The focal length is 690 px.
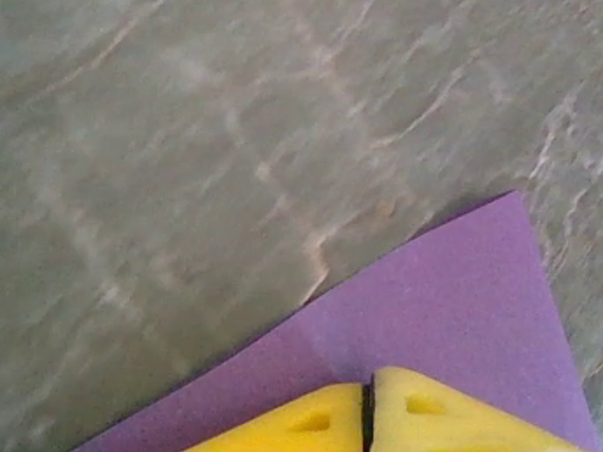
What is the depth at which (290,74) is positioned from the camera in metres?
0.08

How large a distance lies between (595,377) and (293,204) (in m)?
0.07

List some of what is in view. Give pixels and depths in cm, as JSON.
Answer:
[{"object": "paper", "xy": [460, 295], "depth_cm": 10.1}]

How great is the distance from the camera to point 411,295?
98 millimetres

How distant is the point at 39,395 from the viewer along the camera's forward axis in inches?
3.04

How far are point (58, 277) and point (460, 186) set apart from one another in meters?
0.06

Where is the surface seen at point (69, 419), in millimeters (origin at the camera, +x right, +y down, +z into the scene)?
(-25, 21, 79)

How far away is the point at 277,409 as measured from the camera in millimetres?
84

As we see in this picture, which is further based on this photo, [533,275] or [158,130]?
[533,275]

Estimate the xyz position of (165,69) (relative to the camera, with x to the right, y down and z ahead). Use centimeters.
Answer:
(-1.5, -1.8, 7.7)

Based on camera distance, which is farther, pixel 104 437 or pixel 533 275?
pixel 533 275

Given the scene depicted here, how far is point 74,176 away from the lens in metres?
0.07

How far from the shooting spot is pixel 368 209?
3.66 inches

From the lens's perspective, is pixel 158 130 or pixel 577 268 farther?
pixel 577 268

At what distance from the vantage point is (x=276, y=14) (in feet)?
0.27

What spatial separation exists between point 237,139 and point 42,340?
0.03 meters

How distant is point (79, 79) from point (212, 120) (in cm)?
1.5

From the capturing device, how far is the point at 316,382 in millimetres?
93
